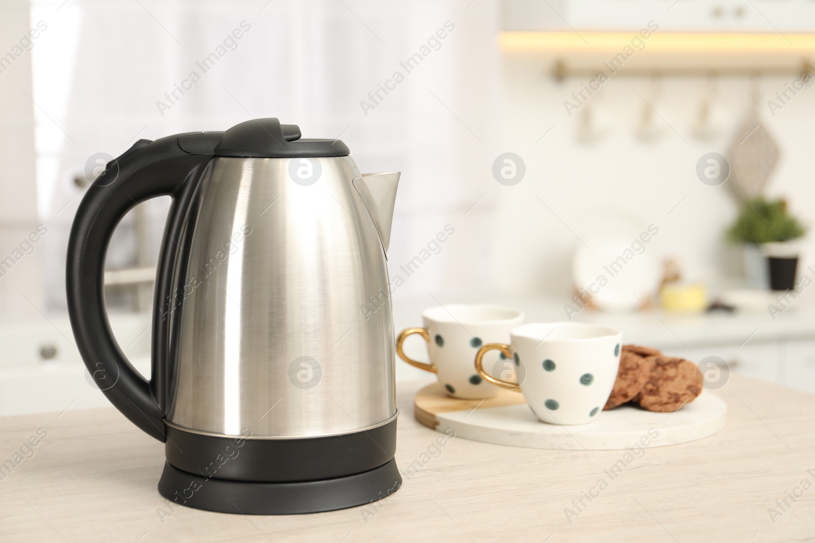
1. What's the physical length of the white marble serving board? [millimeters] Return JSON.
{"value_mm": 239}
2. checking depth order, the chocolate chip cookie at (669, 384) or the electric kettle nearer the camera? Return JSON.
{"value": "electric kettle"}
3. Depth estimate for the black kettle handle at (90, 252), please. [millimeters] Return JSON.
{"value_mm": 824}
